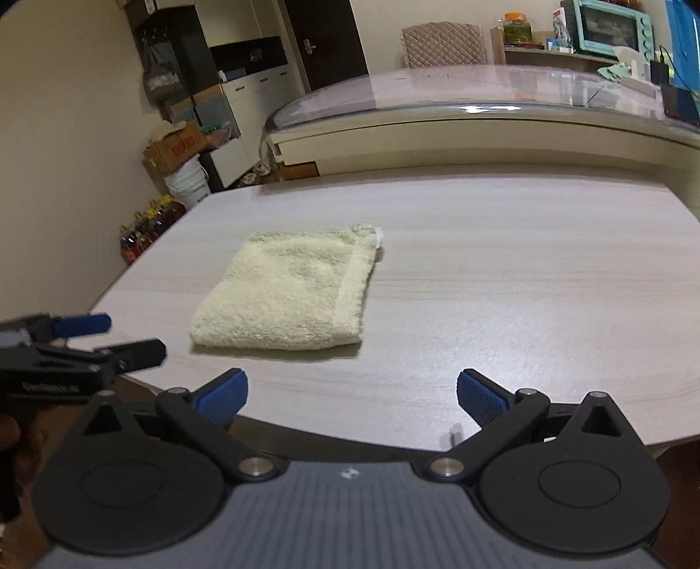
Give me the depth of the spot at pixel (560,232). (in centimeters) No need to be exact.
26 cm
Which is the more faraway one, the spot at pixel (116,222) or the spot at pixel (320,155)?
the spot at pixel (116,222)
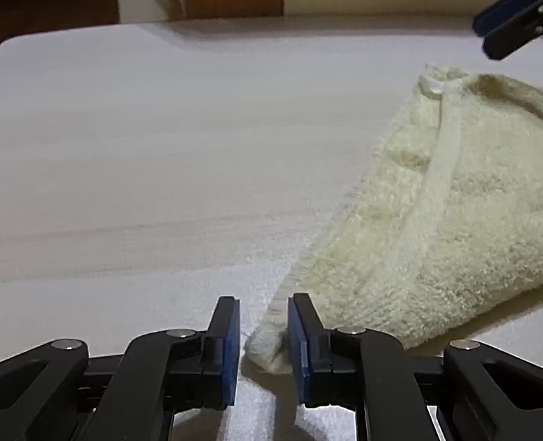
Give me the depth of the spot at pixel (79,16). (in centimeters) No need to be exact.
210 cm
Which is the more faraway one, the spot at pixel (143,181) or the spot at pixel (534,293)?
the spot at pixel (143,181)
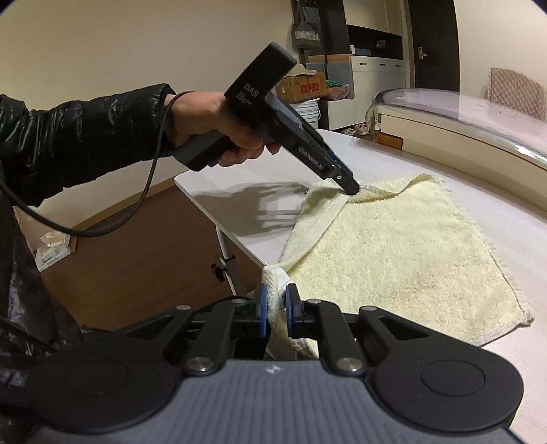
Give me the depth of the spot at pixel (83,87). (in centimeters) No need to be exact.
126 cm
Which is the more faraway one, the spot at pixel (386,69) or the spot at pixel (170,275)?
the spot at pixel (386,69)
